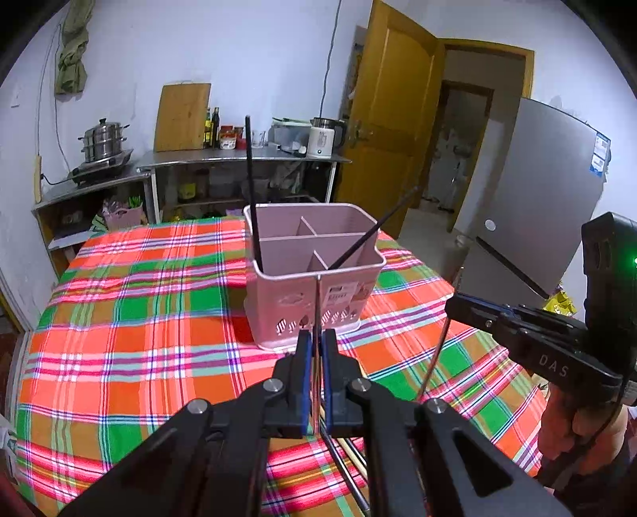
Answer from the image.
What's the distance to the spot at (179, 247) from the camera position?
The spot at (179, 247) sits about 422 mm away.
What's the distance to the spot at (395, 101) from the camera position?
The spot at (395, 101) sits about 1311 mm away.
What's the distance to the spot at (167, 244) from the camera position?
The spot at (167, 244) sits about 423 mm away.
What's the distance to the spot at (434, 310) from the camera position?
The spot at (434, 310) sits about 374 mm away.
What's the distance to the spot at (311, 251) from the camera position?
The spot at (311, 251) sits about 271 mm away.
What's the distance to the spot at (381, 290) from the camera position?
The spot at (381, 290) sits about 400 mm away.
